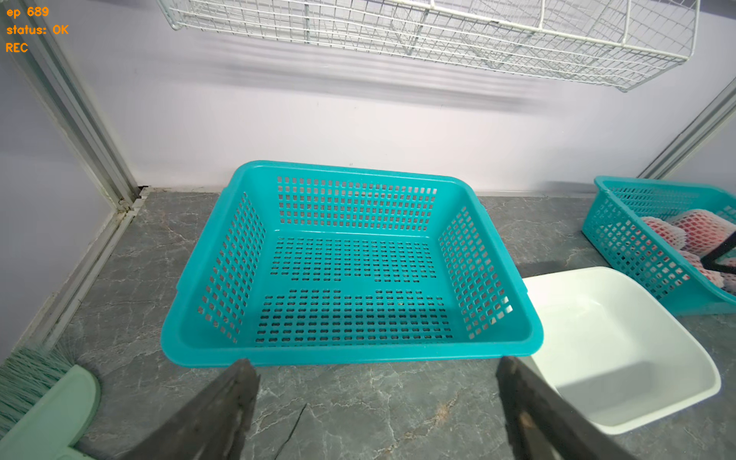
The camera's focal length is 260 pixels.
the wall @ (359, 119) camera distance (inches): 18.4
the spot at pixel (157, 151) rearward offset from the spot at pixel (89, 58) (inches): 3.6
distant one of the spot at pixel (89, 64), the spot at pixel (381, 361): spot at pixel (89, 64)
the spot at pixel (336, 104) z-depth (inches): 17.4
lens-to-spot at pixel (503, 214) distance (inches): 21.9
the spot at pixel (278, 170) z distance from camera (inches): 14.8
